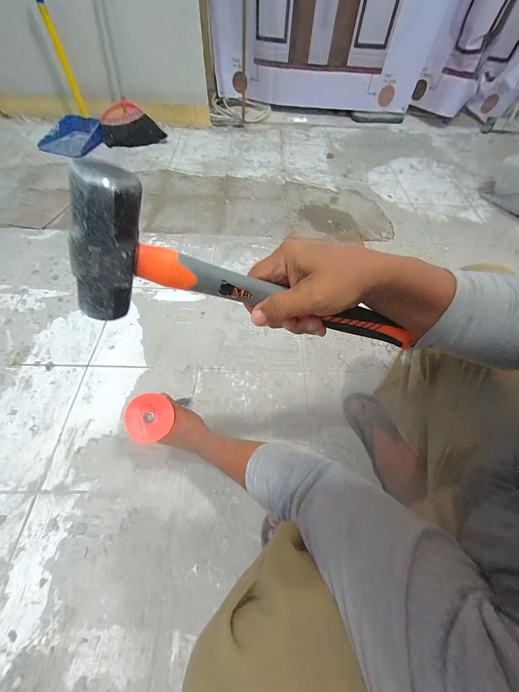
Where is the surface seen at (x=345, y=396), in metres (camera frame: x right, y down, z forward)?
(0.231, 0.135, 0.672)

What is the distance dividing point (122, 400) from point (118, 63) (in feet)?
6.186

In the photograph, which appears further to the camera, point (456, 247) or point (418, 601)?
point (456, 247)

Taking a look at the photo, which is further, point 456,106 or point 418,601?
point 456,106

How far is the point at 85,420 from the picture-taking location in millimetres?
617

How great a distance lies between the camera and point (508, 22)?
1.511m

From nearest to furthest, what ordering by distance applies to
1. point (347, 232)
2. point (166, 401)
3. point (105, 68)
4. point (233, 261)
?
point (166, 401) < point (233, 261) < point (347, 232) < point (105, 68)

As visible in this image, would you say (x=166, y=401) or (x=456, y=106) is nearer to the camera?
(x=166, y=401)

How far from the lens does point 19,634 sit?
17.03 inches

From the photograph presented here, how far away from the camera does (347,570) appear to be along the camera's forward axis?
17.8 centimetres

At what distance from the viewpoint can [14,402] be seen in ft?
2.089

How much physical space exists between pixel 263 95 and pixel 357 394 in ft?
6.892

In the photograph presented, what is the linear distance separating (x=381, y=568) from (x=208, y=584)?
1.519 ft

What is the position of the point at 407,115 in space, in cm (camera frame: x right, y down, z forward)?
(105.0, -162.8, 176.9)

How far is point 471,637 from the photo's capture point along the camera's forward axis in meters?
0.113

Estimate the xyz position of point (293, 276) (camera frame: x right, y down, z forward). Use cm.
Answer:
(3.0, -6.1, 21.9)

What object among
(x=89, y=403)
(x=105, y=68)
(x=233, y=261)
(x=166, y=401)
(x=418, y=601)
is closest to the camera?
(x=418, y=601)

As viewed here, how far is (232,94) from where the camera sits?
173.1 cm

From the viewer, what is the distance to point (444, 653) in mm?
115

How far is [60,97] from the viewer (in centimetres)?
140.3

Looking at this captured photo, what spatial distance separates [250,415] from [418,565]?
49.9cm

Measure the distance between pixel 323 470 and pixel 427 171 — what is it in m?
1.766

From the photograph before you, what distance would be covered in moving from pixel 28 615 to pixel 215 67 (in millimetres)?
2506
